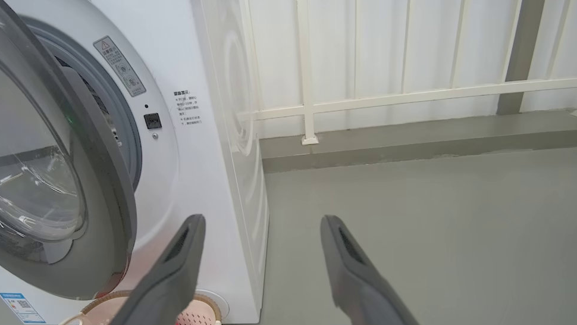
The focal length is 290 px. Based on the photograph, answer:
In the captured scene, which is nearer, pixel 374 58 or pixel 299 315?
pixel 299 315

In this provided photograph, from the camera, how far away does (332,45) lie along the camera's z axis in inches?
55.06

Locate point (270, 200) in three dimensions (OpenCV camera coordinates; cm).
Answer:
(-7.1, 14.9, 112.6)

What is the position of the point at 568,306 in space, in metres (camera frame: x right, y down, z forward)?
(0.594, 0.303, 0.626)

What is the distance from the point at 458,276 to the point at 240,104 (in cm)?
66.2

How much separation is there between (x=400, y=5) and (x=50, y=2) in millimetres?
1313

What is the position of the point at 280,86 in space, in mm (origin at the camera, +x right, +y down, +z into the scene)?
(-45, -359, 1441)

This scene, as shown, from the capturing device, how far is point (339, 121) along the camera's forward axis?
156.7 cm

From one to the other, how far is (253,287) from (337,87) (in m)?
1.123

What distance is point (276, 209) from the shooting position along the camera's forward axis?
106.9cm

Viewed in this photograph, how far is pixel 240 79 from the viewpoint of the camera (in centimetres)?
66.6

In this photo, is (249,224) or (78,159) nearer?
(78,159)

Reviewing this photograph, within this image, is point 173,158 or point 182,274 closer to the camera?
point 182,274

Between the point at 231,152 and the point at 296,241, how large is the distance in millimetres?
492

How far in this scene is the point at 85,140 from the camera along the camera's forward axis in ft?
0.881

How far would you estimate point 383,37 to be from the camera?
1.385 m

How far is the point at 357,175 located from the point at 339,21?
67.3 centimetres

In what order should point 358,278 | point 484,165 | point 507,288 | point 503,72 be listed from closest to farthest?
point 358,278
point 507,288
point 484,165
point 503,72

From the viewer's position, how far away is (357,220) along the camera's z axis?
0.976m

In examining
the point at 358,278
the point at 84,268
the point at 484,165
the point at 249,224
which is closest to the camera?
the point at 358,278

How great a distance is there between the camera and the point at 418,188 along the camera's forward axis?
1.125 metres

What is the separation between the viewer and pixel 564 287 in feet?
2.209

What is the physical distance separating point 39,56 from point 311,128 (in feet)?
3.937
